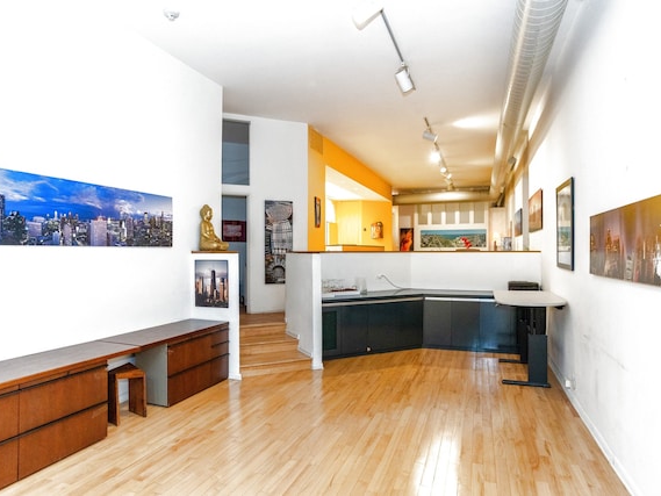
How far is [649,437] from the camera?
253cm

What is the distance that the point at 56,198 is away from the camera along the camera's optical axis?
12.0ft

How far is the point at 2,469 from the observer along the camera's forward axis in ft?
9.04

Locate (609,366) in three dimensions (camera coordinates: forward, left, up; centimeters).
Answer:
(328, -200, -85)

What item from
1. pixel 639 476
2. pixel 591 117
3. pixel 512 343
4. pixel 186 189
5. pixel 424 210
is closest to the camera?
pixel 639 476

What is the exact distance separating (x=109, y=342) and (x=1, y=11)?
2.74 metres

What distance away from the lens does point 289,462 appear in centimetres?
315

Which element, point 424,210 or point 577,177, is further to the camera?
point 424,210

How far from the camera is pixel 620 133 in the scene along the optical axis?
3.03 meters

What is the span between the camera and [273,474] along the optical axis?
298cm

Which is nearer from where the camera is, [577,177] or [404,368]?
[577,177]

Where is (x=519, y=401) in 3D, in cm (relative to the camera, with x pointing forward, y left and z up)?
(448, -187, -151)

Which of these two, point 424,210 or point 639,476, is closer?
point 639,476

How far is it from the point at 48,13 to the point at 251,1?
167cm

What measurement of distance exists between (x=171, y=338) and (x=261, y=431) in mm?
1284

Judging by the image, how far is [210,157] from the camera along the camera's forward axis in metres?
5.79

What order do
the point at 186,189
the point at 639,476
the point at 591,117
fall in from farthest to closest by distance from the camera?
the point at 186,189 → the point at 591,117 → the point at 639,476

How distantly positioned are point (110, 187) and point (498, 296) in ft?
14.2

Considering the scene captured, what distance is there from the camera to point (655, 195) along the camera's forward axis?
246 centimetres

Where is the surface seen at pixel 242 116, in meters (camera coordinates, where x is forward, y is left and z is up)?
(7.27, 1.44, 2.14)

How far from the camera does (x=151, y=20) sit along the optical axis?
426 cm

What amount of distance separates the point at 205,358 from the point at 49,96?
285 cm

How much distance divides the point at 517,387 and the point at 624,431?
2046mm
